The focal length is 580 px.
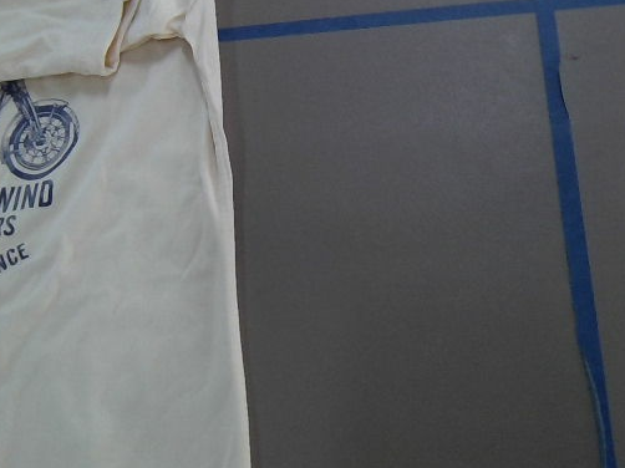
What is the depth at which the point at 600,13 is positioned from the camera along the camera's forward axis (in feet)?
1.068

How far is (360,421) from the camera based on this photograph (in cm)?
26.8

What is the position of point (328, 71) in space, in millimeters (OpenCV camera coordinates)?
(9, -95, 338)

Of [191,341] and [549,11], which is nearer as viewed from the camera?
[191,341]

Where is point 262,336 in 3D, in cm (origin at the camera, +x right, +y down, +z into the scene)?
(-2.5, 5.2, 28.9)

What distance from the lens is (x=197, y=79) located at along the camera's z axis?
35.0 cm

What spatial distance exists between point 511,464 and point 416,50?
0.225 m

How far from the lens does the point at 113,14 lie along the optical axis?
1.229 feet

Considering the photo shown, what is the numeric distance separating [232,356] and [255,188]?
0.093 meters

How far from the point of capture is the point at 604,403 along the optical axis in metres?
0.256

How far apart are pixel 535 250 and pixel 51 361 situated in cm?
25.3

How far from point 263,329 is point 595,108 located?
0.208 meters

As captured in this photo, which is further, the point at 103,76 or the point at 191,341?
the point at 103,76

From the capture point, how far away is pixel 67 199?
0.331 m

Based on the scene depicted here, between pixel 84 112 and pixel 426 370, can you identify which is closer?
pixel 426 370

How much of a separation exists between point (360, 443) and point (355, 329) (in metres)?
0.054

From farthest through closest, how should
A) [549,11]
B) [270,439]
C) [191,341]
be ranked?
[549,11] > [191,341] > [270,439]

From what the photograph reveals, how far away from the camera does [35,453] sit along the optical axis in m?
0.282

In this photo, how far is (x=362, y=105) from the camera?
327 millimetres

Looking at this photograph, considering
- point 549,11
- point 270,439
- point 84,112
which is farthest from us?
point 84,112

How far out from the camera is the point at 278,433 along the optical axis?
0.889 feet

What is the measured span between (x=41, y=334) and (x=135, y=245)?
67mm

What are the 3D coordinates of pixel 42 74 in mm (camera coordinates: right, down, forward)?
(-169, -100, 361)
